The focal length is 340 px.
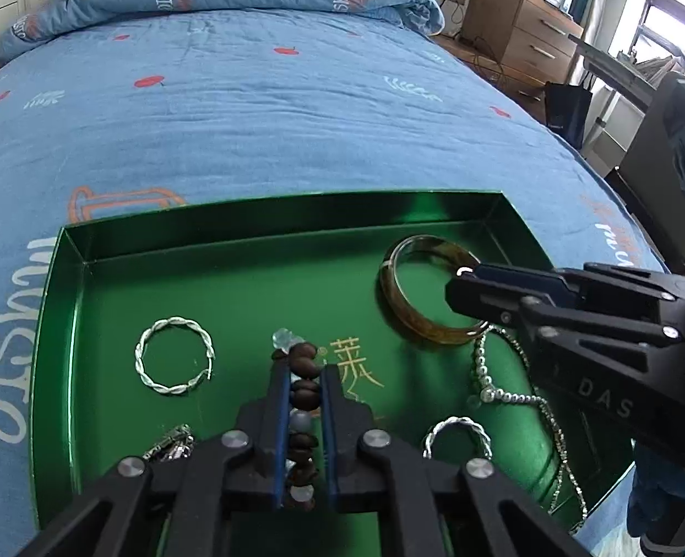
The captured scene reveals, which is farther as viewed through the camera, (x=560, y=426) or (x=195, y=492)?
(x=560, y=426)

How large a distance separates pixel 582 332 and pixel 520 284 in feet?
0.199

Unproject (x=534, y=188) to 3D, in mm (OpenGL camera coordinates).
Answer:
(231, 106, -346)

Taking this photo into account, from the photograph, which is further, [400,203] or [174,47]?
[174,47]

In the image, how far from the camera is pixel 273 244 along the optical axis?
19.8cm

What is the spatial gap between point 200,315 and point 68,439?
0.096m

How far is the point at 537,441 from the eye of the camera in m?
0.160

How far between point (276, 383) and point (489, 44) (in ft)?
6.013

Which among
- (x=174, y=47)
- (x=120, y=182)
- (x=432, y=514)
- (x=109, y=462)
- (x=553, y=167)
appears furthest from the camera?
(x=174, y=47)

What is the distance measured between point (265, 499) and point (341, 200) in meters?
0.167

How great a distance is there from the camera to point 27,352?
0.402 ft

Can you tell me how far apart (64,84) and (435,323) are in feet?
2.001

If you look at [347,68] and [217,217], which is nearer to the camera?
[217,217]

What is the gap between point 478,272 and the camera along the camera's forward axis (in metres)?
0.173

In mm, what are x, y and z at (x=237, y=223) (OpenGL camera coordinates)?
(-60, 32, -184)

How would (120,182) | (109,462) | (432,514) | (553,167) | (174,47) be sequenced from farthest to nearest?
1. (174,47)
2. (553,167)
3. (120,182)
4. (109,462)
5. (432,514)

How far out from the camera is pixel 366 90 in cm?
41.8

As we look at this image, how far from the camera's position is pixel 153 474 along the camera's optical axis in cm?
5.9

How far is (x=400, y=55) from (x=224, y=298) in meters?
0.698

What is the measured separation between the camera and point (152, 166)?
0.232 meters

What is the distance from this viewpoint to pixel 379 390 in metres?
0.161

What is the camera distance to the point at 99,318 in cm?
14.8

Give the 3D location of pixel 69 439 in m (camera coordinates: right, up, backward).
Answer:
(-0.125, -0.076, -0.105)
